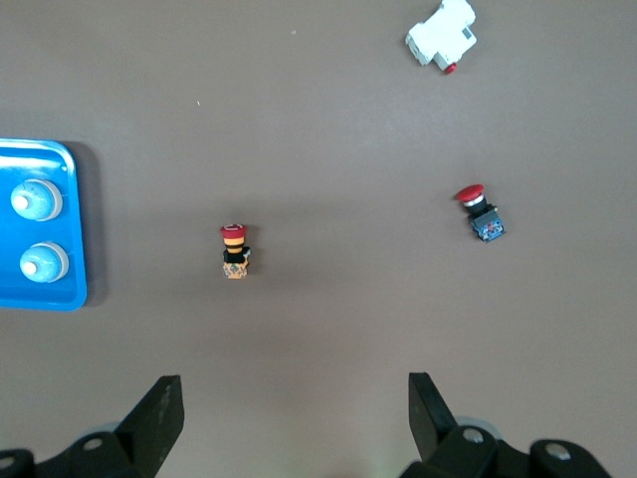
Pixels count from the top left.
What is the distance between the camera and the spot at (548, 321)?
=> roughly 590mm
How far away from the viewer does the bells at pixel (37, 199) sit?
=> roughly 564mm
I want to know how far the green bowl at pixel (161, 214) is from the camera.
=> not in the image
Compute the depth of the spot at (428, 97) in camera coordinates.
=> roughly 534mm
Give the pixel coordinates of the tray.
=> (60, 300)
